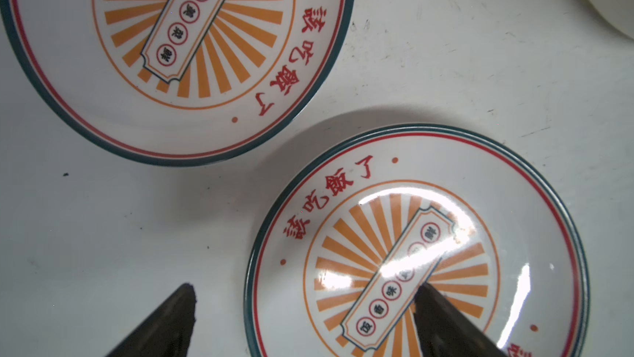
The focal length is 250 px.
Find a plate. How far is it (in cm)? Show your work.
Location: (419, 203)
Edge pixels: (252, 251), (582, 251)
Size in the image = 582 - 252 = 330 px
Real size ≈ 17.3 cm
Distance = focal length * real size / size in the image = 250 * 17.3 / 330 = 13.1 cm
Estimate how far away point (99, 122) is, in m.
0.133
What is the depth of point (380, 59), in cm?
14.2
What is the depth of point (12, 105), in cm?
14.6
